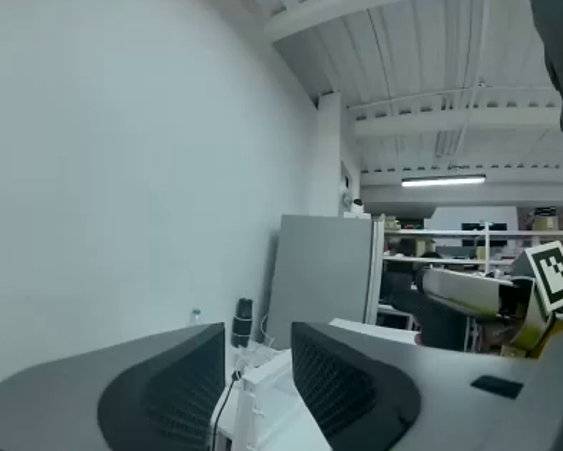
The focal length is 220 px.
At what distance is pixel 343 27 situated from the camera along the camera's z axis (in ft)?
4.139

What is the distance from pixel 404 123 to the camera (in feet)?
6.910

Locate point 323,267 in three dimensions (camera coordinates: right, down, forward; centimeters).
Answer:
(20.9, 20.9, 107.8)

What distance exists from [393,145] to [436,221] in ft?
7.458

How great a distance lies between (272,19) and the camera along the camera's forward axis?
1.101 m

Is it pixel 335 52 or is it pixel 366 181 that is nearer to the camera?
pixel 335 52

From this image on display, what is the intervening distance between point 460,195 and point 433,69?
9.010 feet

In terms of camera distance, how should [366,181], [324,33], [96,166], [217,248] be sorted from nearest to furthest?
[96,166]
[217,248]
[324,33]
[366,181]

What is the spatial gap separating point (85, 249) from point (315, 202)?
5.382ft

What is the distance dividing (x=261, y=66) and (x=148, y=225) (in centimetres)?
123.7

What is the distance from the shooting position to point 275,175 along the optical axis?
1.409 metres

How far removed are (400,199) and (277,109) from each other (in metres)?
3.246

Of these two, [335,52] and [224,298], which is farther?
[335,52]

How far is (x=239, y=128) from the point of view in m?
1.085

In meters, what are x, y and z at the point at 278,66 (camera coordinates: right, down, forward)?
(-0.003, -1.201, 1.402)

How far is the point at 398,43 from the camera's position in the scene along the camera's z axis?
4.228ft

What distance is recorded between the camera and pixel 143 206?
66.0 centimetres

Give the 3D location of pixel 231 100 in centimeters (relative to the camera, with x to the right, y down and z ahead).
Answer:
(-25.5, -65.2, 100.6)

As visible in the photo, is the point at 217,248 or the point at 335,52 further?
the point at 335,52

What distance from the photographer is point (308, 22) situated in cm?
102.3

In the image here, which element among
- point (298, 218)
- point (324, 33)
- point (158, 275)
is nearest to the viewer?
point (158, 275)

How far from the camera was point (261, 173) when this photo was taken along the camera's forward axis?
1.278 metres

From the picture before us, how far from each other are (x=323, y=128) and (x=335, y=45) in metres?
0.741
